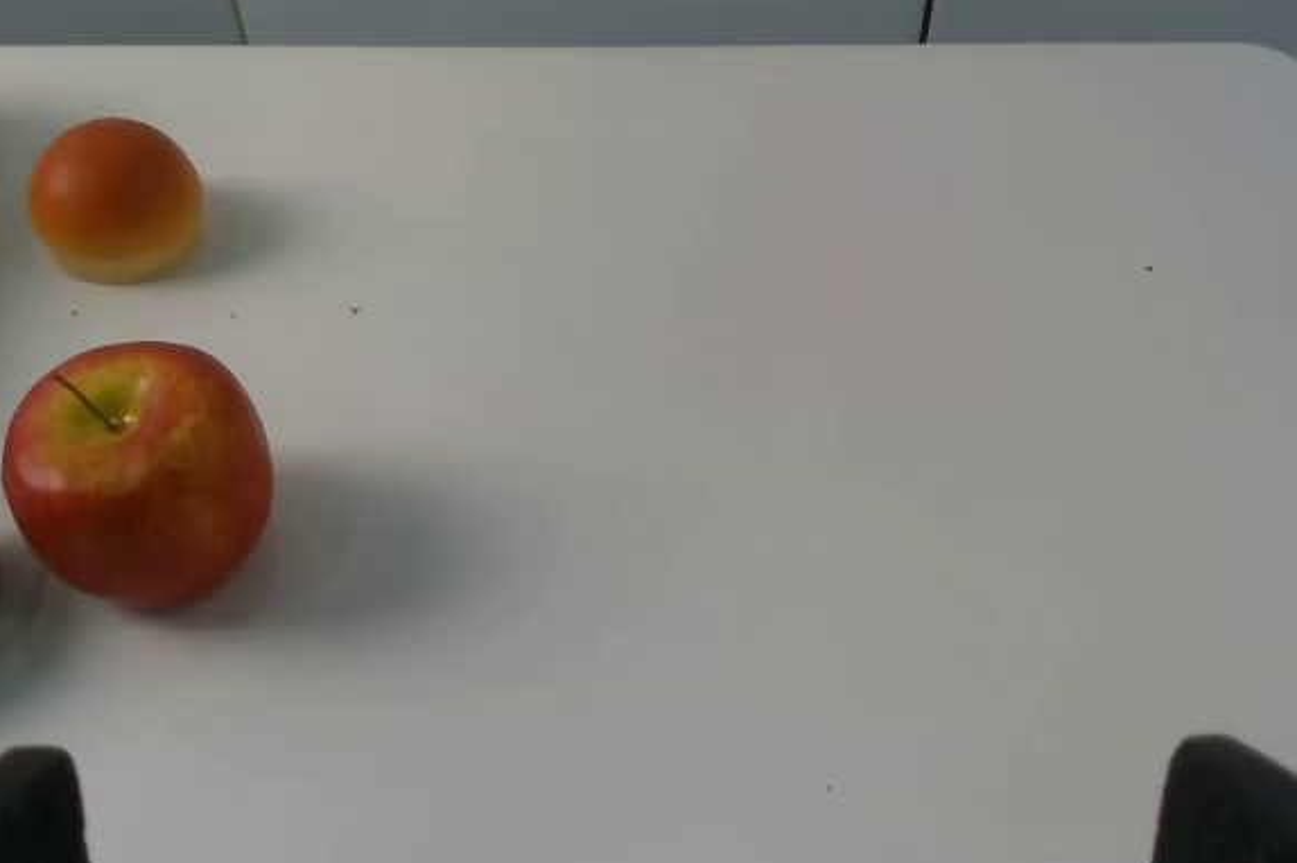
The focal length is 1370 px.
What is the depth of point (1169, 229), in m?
0.546
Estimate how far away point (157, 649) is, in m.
0.431
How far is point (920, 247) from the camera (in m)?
0.543
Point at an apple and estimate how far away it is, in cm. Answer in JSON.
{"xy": [141, 477], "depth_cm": 40.1}
